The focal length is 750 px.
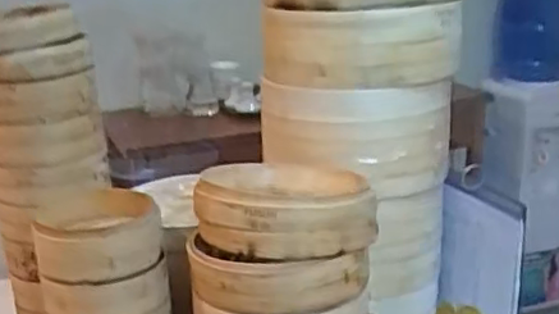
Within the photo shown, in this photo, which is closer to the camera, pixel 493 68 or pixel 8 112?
pixel 8 112

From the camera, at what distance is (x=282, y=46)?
3.129 feet

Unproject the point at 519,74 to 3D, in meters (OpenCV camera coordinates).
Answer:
(0.749, -0.254, 2.465)

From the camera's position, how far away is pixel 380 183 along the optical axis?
917 mm

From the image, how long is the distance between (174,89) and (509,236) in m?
1.438

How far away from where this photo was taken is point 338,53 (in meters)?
0.897

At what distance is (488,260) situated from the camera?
1.040m

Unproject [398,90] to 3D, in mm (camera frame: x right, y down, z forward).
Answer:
(138, -78, 907)

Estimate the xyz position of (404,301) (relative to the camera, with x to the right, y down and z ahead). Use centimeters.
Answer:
(16.4, 19.0, 100.0)

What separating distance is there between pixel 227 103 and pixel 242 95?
76 mm

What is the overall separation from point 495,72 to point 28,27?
6.230ft

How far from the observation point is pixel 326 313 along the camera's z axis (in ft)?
2.560

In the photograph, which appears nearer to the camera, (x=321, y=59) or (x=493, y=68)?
(x=321, y=59)

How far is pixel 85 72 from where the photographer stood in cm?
86.7

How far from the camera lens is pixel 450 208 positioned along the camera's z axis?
3.497 ft

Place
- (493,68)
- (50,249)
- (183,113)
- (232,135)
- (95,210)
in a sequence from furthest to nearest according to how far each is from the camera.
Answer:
(493,68) > (183,113) > (232,135) > (95,210) > (50,249)

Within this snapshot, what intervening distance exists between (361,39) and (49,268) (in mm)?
436

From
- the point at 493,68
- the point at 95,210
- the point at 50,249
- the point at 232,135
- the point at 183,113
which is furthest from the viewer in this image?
the point at 493,68

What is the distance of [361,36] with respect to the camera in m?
0.877

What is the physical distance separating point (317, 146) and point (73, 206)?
1.009 ft

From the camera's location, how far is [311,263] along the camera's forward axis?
764 millimetres

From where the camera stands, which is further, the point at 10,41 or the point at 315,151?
the point at 315,151

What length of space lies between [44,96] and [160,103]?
144.1cm
